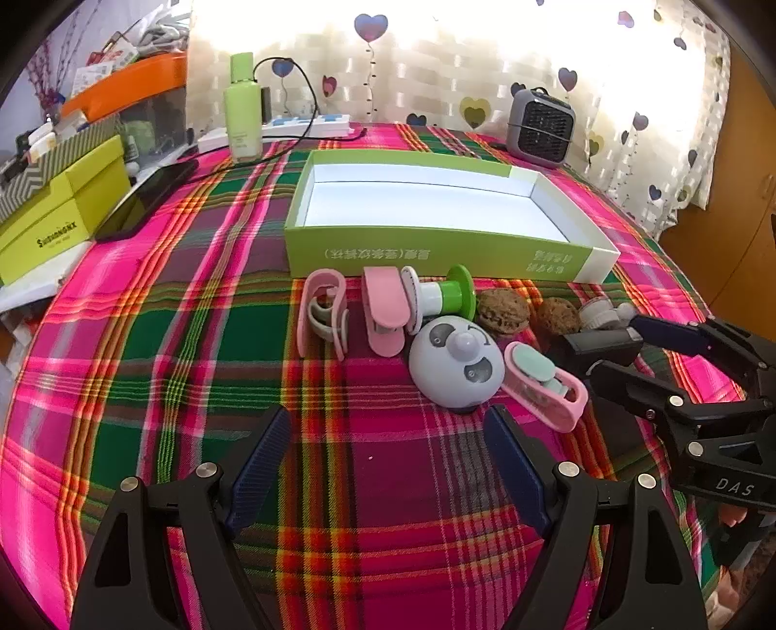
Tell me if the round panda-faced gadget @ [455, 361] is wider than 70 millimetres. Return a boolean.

false

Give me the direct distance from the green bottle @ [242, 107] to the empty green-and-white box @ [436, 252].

approx. 31.0 centimetres

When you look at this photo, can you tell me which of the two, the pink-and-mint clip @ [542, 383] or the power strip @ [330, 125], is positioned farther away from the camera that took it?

the power strip

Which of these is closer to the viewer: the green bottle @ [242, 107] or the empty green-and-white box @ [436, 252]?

the empty green-and-white box

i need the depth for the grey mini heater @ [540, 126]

approx. 35.3 centimetres

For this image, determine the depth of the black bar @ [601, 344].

approx. 12.6 centimetres

